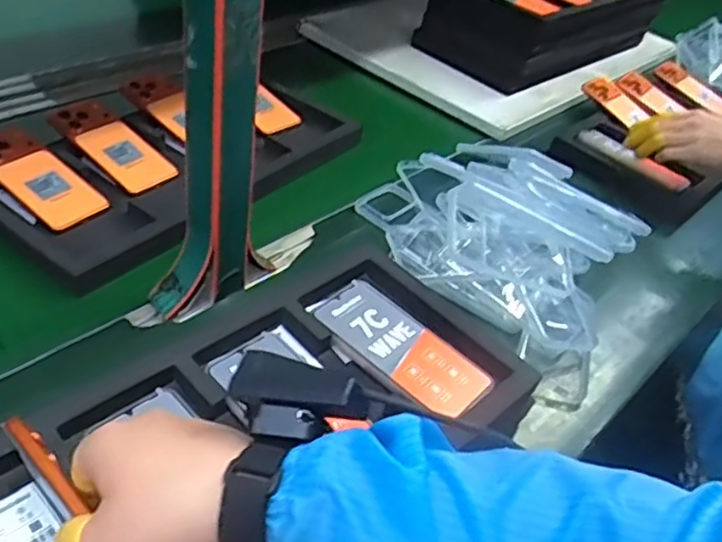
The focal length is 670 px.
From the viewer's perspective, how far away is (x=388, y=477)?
11.80 inches

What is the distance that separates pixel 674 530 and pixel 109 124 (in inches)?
31.09

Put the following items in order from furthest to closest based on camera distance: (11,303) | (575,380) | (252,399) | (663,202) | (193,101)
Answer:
1. (663,202)
2. (575,380)
3. (11,303)
4. (193,101)
5. (252,399)

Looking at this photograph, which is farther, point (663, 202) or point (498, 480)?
point (663, 202)

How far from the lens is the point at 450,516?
298mm

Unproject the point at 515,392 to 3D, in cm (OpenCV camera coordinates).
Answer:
(13.9, 11.0, 60.8)

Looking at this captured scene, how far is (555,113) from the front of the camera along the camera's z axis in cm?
123.0

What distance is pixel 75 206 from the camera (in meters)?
0.748

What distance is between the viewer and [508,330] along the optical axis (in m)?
0.744

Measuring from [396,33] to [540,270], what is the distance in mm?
896

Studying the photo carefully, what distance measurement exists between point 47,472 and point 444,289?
18.88 inches

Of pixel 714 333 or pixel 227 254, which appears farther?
pixel 714 333

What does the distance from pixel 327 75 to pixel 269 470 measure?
109.9cm

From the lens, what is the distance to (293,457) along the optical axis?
0.315 metres

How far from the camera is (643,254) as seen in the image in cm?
101.5

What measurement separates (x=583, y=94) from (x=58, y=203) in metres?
0.907

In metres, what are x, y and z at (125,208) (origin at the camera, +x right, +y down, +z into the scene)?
(-0.269, -0.072, 0.762)

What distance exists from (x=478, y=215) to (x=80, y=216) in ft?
1.456

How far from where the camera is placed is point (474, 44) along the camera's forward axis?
122.9 cm

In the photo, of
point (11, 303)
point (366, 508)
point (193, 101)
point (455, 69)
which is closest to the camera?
point (366, 508)

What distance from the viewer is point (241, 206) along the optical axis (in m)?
0.626

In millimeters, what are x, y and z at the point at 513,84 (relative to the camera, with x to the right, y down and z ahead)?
(265, -324, 1204)
